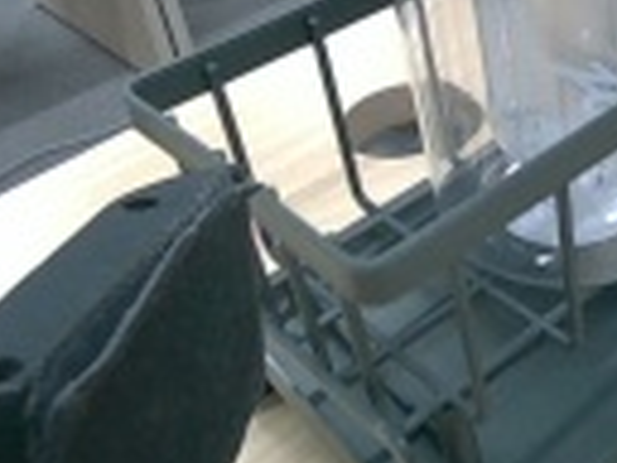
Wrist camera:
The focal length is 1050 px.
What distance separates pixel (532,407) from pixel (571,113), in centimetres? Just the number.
8.2
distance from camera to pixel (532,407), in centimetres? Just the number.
25.3
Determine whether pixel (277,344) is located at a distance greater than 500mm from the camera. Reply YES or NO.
NO.
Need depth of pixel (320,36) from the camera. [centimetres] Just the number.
25.7
